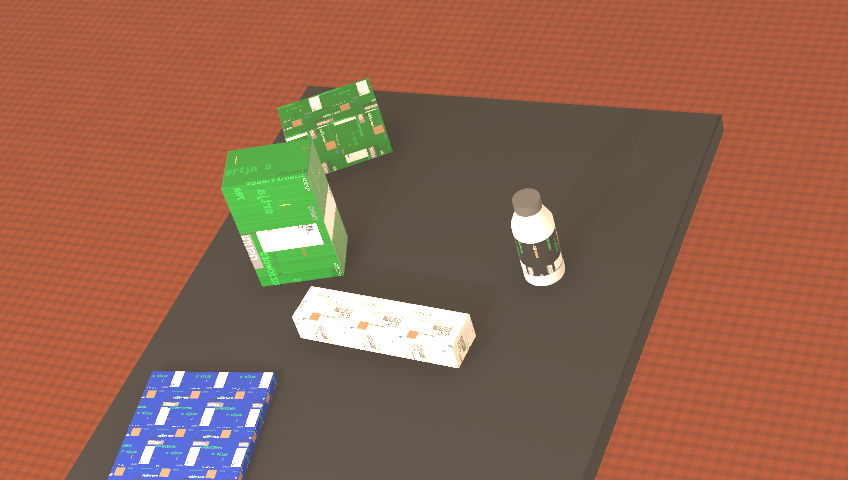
<question>how far apart the bottle at <536, 239> and the box at <339, 125>
Use a full sentence.</question>
<answer>The box at <339, 125> lies at a distance from the bottle at <536, 239> of about 34 centimeters.</answer>
<question>how far apart the surface at <250, 428> and the surface at <349, 157>
Use a full sentence.</question>
<answer>The surface at <349, 157> lies at a distance from the surface at <250, 428> of about 42 centimeters.</answer>
<question>how far apart the surface at <621, 313> and the surface at <219, 441>
Use a full sentence.</question>
<answer>The surface at <219, 441> lies at a distance from the surface at <621, 313> of about 44 centimeters.</answer>
